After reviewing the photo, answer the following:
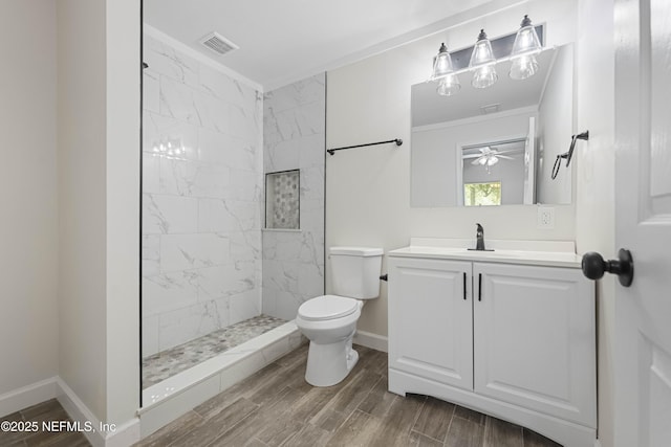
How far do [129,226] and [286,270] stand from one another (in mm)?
1667

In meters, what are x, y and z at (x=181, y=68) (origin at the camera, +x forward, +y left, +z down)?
(2.37, 1.28, -1.29)

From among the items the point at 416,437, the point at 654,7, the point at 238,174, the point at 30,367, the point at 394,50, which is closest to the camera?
the point at 654,7

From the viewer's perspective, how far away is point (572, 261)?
4.44ft

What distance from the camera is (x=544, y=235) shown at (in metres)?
1.75

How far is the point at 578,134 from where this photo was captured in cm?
151

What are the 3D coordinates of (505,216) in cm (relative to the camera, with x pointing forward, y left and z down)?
(187, -112, -5)

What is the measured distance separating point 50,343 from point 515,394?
8.58 feet

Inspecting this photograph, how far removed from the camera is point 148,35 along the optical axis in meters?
2.16

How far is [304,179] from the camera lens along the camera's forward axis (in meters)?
2.74

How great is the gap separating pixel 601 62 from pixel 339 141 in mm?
1733

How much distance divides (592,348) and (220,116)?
3030mm

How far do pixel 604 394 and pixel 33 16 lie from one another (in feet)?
11.4

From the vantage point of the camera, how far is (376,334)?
2348mm

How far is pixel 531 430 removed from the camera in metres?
1.43

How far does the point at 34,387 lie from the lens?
1.63 meters

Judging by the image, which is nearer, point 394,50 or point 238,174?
point 394,50

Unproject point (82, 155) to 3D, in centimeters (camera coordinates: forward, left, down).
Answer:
(147, 131, -35)

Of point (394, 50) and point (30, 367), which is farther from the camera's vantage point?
point (394, 50)

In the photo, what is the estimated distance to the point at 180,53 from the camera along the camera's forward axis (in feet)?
7.75

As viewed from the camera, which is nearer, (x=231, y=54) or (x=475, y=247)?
(x=475, y=247)

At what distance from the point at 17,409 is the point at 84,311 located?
30.0 inches

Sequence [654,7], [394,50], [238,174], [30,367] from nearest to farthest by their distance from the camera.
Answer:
[654,7] < [30,367] < [394,50] < [238,174]
